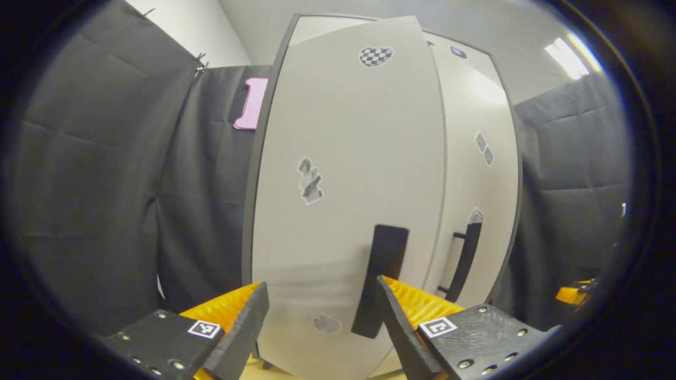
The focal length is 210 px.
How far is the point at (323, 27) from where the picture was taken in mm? 326
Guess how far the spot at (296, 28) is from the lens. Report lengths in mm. 327
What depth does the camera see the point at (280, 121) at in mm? 307
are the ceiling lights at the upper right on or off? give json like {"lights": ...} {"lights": "on"}
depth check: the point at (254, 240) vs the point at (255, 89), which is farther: point at (255, 89)
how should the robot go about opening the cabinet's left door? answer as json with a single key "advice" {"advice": "grip the black handle firmly and pull slowly, letting the gripper follow the door's arc as it swings"}
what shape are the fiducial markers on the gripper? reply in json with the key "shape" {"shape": "square"}
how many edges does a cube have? twelve edges
